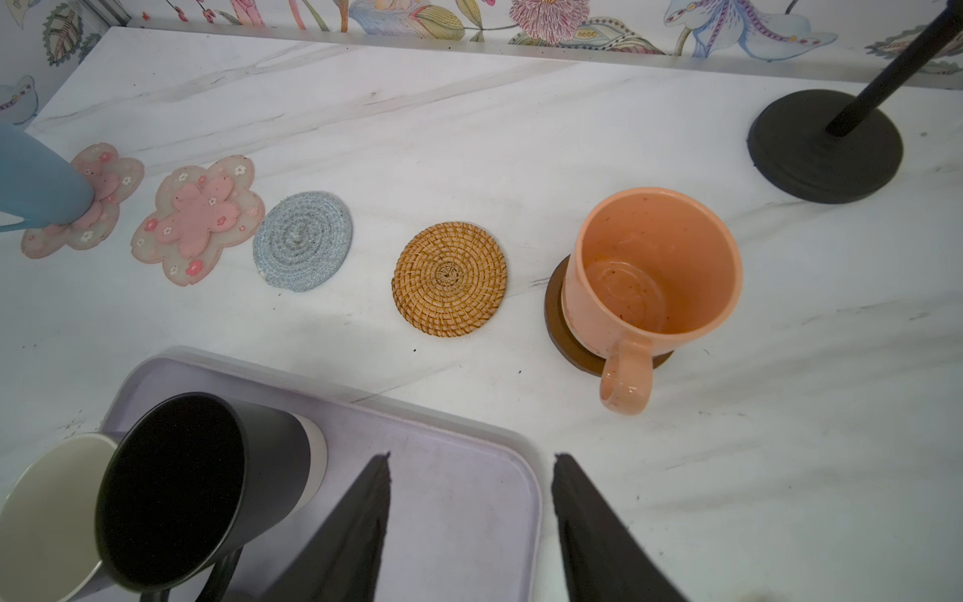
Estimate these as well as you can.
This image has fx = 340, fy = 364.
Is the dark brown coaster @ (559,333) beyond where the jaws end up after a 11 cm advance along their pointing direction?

yes

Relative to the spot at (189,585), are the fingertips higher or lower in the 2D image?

higher

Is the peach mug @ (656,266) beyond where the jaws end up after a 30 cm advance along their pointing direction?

no

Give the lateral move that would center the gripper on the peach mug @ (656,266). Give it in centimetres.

right by 14.1

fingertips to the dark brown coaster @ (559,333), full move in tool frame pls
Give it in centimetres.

right by 7.2; down by 6.7; forward by 17.1

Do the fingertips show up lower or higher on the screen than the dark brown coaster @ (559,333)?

lower

